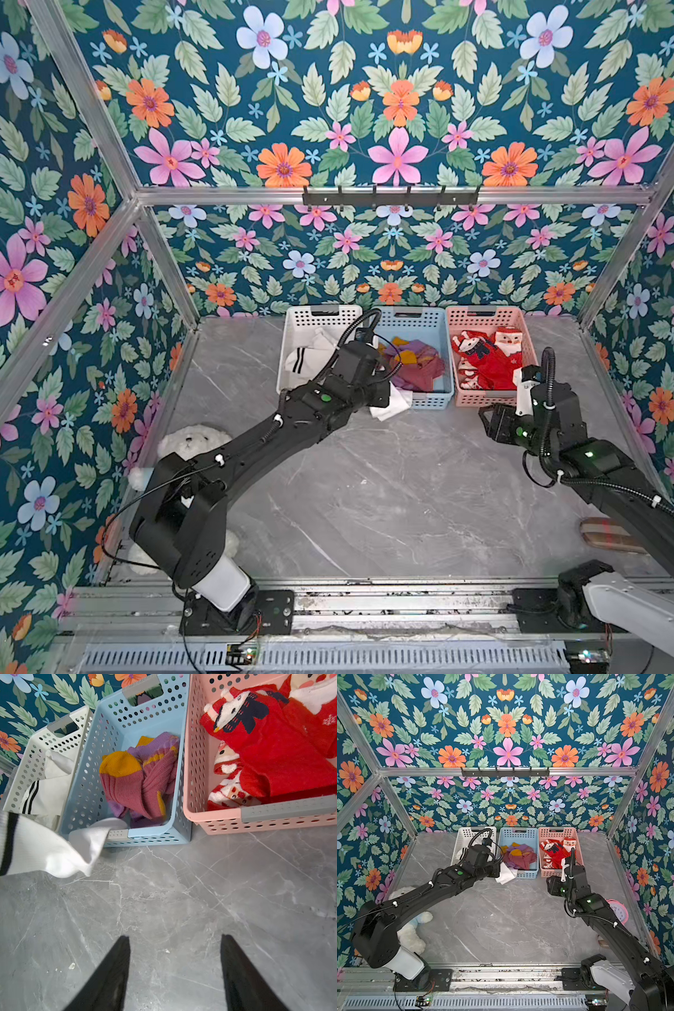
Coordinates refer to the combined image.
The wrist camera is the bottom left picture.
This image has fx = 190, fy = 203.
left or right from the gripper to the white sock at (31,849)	left
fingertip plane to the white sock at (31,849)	12.7 centimetres
